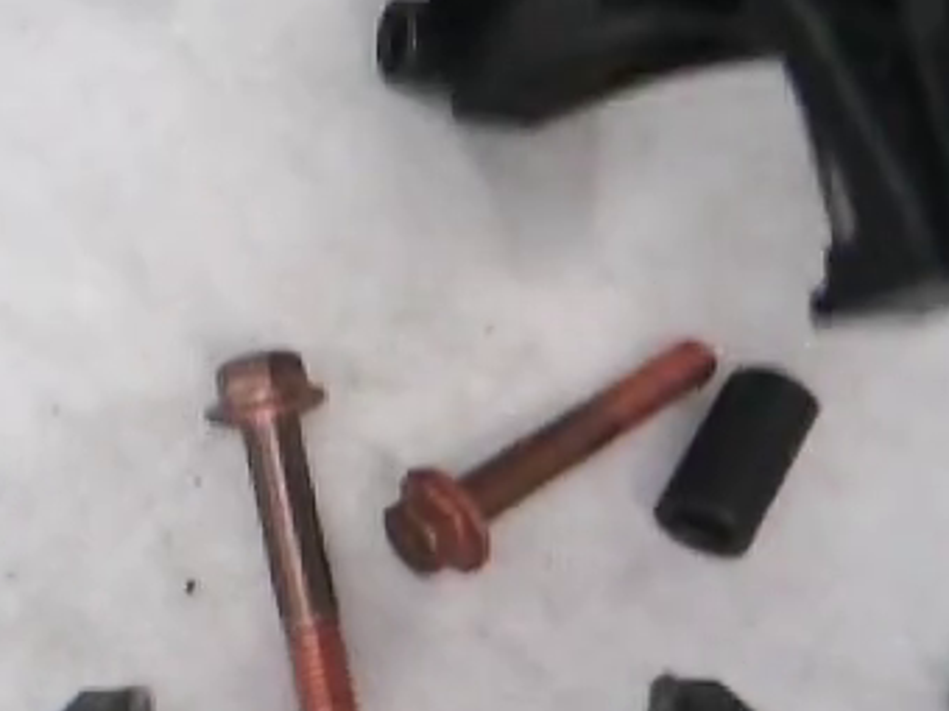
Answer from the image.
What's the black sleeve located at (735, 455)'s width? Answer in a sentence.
The true width of the black sleeve located at (735, 455) is 1.7 centimeters.

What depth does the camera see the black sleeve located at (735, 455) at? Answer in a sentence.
The range from the camera to the black sleeve located at (735, 455) is 22.8 centimeters.

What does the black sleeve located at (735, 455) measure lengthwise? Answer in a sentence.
Judging from the image, the black sleeve located at (735, 455) is about 3.3 centimeters long.

